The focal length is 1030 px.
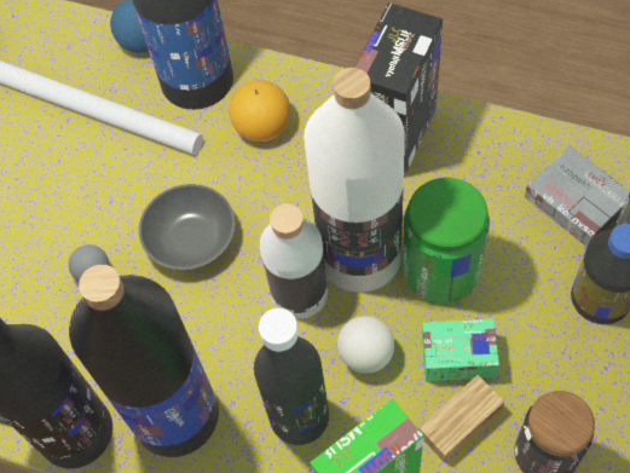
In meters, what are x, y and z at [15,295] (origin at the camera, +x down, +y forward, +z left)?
(0.064, 1.105, 0.322)

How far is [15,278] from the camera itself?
43.89 inches

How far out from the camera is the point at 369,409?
102.3cm

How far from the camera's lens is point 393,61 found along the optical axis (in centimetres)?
102.0

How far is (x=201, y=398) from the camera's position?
0.945 metres

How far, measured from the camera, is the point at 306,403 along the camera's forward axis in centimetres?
91.0

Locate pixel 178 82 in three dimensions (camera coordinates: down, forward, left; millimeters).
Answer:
(-174, 1159, 154)

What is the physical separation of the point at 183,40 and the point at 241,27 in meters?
1.182

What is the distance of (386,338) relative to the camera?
1005 mm

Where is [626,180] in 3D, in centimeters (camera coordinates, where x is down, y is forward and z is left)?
(-6.1, 112.4, -34.2)

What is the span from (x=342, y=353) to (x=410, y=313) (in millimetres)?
98

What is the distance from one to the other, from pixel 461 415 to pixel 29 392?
1.326ft

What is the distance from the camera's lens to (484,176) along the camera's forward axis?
1.138 m

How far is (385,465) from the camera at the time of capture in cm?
82.6

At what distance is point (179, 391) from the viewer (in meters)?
0.884

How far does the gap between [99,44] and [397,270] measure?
475 mm
